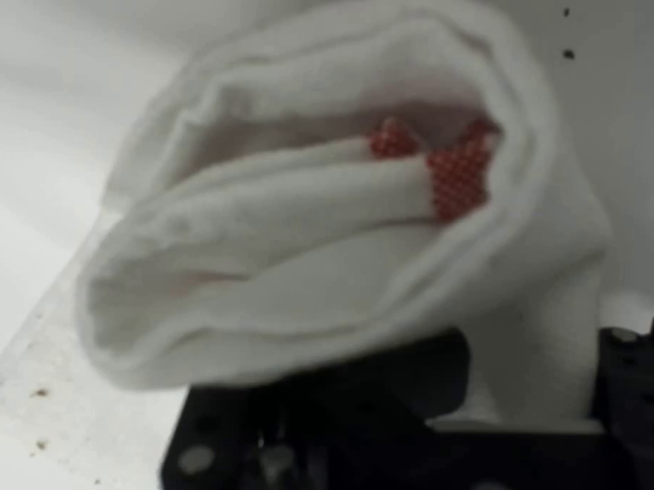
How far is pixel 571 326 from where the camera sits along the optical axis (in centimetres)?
12.5

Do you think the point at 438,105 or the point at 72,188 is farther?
the point at 72,188

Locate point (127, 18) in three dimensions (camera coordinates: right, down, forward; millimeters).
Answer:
(-50, -56, 134)

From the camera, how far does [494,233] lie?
0.12 m

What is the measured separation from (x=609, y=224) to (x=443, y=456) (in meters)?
0.10

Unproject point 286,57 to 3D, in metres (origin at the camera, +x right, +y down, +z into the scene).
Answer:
(-0.010, -0.046, 0.130)

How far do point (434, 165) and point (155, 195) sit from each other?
7.2 cm

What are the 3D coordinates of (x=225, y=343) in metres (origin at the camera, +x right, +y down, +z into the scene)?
(-0.024, 0.024, 0.127)

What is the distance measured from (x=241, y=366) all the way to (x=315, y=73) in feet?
0.24

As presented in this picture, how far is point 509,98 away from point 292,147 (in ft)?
0.18

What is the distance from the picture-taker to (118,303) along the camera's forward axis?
0.14 metres

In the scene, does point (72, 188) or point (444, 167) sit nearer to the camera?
point (444, 167)

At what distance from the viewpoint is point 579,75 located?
0.425ft

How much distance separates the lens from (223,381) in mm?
117

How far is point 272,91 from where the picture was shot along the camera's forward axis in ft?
0.43

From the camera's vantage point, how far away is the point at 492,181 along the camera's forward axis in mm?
124

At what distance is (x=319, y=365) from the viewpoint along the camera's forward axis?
0.393ft

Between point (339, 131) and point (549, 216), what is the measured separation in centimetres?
5.7

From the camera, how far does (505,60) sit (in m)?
0.12

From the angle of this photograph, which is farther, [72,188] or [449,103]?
[72,188]

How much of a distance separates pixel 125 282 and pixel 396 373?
75 millimetres
